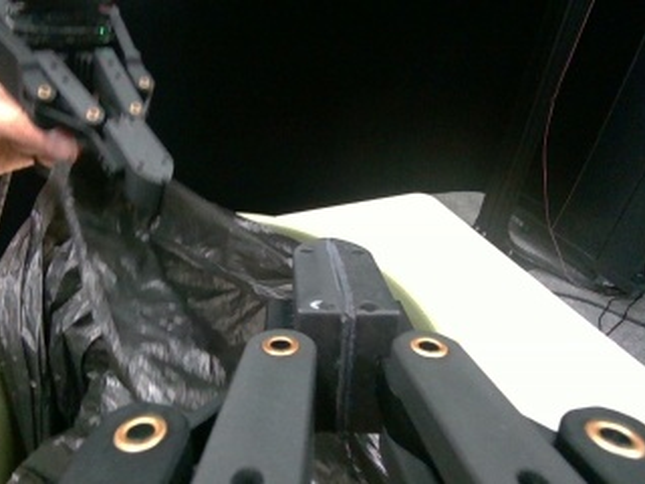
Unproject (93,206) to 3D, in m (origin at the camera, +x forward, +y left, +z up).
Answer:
(0.200, 0.109, 0.017)

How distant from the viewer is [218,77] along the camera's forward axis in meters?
1.092

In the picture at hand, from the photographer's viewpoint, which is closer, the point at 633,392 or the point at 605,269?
the point at 633,392

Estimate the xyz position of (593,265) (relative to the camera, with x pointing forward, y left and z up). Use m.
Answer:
(1.599, -0.934, -0.081)

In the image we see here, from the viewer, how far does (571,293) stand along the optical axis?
1.610 metres

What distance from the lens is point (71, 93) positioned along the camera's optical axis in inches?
7.39

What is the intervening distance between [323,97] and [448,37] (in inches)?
16.01

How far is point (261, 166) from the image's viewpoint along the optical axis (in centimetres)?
127.5

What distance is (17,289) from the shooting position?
0.615 ft

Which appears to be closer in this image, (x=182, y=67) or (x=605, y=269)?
(x=182, y=67)

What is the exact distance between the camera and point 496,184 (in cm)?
159.9

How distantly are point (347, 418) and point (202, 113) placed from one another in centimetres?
114.9

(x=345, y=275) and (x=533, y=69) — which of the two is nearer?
(x=345, y=275)

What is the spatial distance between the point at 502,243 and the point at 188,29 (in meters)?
1.317

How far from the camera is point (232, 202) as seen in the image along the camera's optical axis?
51.35 inches

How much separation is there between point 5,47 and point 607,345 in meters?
0.554

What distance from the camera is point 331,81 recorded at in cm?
122.0
